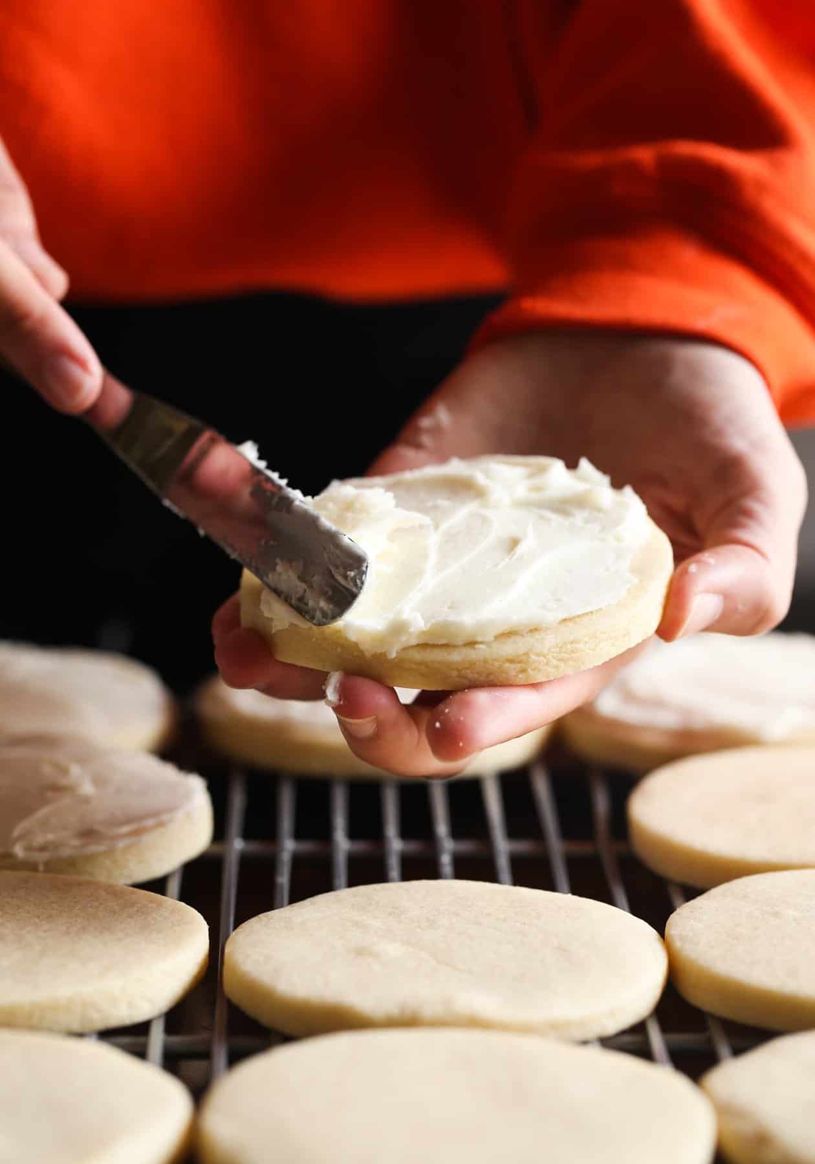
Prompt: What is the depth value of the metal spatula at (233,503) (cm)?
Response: That's 34.6 cm.

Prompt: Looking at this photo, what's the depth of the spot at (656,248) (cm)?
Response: 40.7 cm.

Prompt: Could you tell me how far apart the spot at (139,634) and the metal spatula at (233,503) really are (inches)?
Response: The distance is about 6.6 in.

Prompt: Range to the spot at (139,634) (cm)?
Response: Approximately 50.7 cm.

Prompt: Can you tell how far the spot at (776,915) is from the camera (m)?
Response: Around 0.333 m.

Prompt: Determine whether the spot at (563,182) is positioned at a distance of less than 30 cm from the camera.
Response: No

